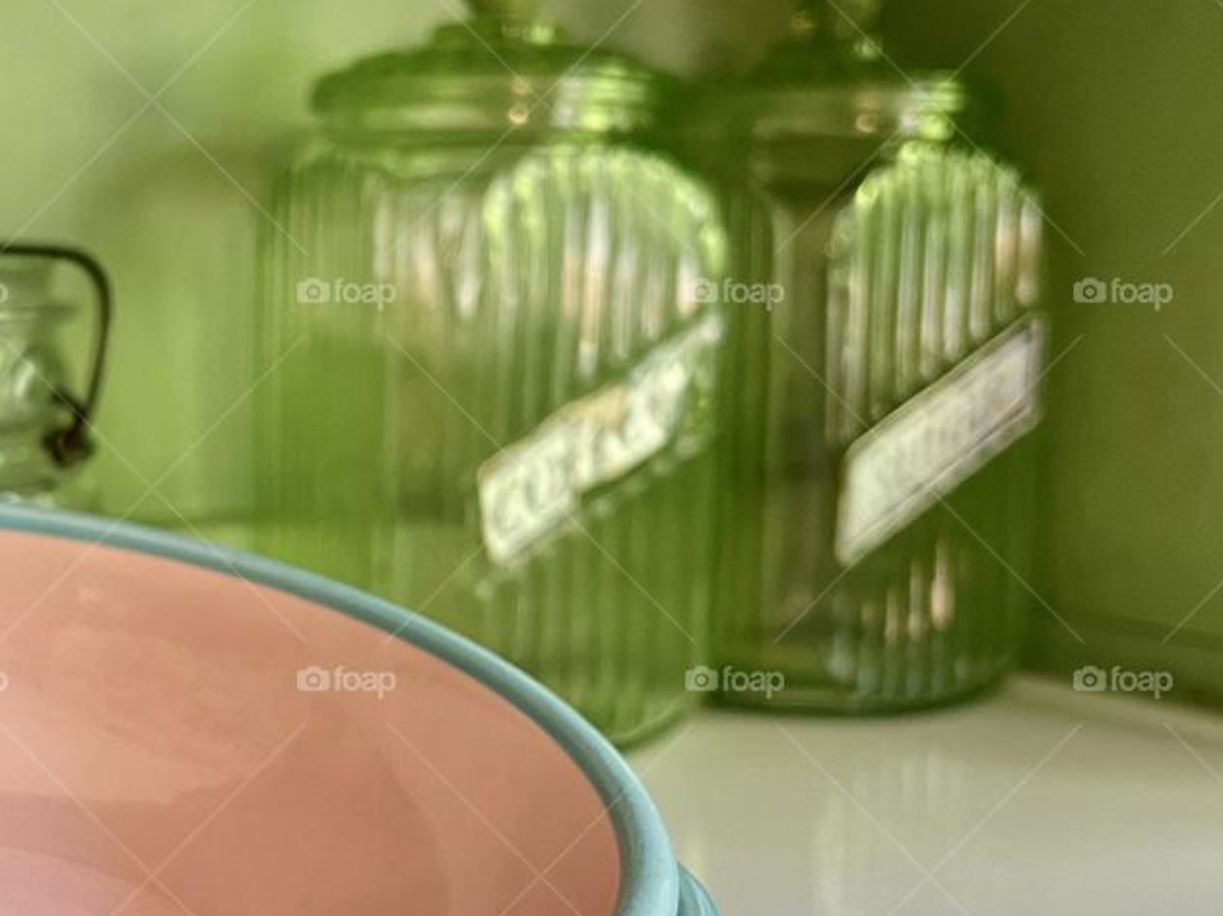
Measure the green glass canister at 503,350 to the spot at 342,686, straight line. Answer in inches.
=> 8.6 inches
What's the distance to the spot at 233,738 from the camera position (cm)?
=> Looks like 57.6 centimeters.
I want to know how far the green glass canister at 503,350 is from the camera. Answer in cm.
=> 76.1 centimeters or so.
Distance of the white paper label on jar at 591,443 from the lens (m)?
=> I'd estimate 0.769 meters.
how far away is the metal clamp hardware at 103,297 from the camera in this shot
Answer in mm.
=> Maybe 753 millimeters.
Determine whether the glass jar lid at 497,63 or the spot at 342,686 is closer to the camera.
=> The closer one is the spot at 342,686.
